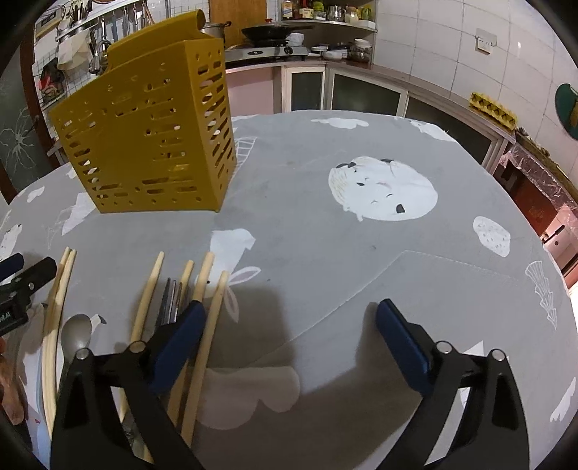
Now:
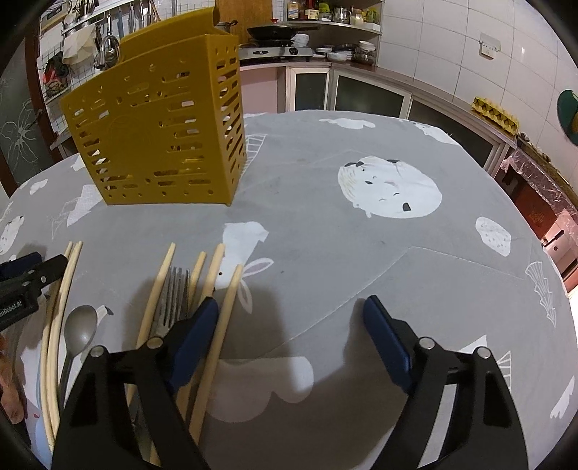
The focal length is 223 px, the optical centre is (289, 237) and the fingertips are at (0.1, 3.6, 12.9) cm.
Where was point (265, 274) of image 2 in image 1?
[252, 282]
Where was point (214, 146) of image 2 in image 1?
[199, 152]
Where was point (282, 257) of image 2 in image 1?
[269, 265]
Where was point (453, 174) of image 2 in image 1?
[449, 173]
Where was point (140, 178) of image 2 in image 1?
[130, 186]
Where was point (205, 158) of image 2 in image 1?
[191, 165]
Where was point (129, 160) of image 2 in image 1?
[119, 169]
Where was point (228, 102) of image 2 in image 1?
[213, 107]
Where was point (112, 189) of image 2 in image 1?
[104, 198]
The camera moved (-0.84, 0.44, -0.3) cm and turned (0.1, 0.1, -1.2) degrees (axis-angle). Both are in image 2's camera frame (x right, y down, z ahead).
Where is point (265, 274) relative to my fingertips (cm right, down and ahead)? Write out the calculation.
Same point in image 1: (252, 282)
Lens distortion: small
With the camera's turn undone = (252, 282) rotated by (-0.1, -0.1, 1.2) degrees = (251, 282)
Parallax in x = 251 - 265 = -14 px
Pixels from centre = 251 - 289 = -38 px
Depth = (focal length * move right - pixels from centre * move ahead) / parallax = (223 * (-0.84) - (-38) * (-0.3)) / (-14) = (-187.32 - 11.4) / (-14) = -198.72 / (-14) = 14.2 cm
Right of the camera = (x - centre x) * depth / focal length = (265 - 289) * 14.2 / 223 = -1.5 cm
Down from the camera = (y - centre y) * depth / focal length = (274 - 237) * 14.2 / 223 = 2.4 cm
Offset = (right, down, depth) - fingertips = (-1.5, 2.4, 14.2) - (0.1, 3.6, 12.9) = (-1.6, -1.2, 1.3) cm
Is that point where the fingertips would close? maybe
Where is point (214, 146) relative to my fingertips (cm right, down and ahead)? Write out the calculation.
Same point in image 1: (199, 152)
Lens distortion: too large to triangulate
Estimated depth ~ 13.7 cm
Right of the camera ~ -5.2 cm
Down from the camera ~ -6.2 cm
Offset = (right, down, depth) - fingertips = (-5.2, -6.2, 13.7) - (0.1, 3.6, 12.9) = (-5.3, -9.8, 0.8) cm
Is that point where the fingertips would close? no
